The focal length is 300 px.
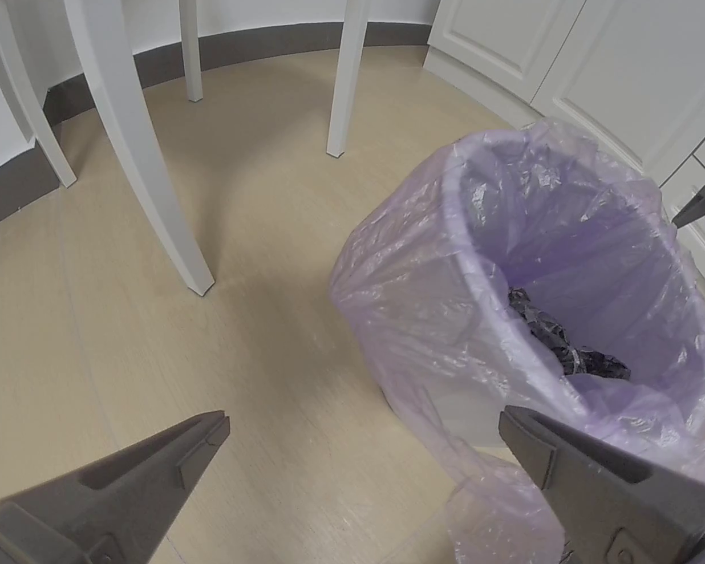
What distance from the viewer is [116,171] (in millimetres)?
413

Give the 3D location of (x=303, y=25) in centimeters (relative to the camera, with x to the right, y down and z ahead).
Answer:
(-15.0, -75.6, 68.8)

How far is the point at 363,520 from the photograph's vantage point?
9.71 inches

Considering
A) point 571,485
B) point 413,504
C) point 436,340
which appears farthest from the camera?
point 413,504

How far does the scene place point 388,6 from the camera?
77.5 centimetres

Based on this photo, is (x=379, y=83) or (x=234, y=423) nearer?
(x=234, y=423)

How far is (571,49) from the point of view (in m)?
0.479

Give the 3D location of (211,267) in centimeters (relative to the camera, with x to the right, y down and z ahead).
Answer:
(-18.2, -1.8, 35.9)

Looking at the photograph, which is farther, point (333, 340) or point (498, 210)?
point (333, 340)

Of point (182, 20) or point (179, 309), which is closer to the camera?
point (179, 309)

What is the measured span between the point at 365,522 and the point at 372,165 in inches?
20.66

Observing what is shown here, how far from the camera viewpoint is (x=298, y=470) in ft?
0.865

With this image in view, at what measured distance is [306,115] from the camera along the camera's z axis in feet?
1.867

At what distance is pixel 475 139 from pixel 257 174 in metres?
0.385

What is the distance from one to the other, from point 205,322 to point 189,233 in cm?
11.4

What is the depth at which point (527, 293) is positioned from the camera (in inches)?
11.29

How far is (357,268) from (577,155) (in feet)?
0.676

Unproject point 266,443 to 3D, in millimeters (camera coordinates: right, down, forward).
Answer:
(-87, 164, 272)

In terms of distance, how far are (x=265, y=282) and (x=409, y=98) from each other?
644mm

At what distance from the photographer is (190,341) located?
30.8 centimetres

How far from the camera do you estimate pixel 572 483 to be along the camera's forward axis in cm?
4.9

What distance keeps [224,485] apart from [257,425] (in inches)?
2.73

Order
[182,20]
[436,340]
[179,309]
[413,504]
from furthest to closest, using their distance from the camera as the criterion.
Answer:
1. [182,20]
2. [179,309]
3. [413,504]
4. [436,340]
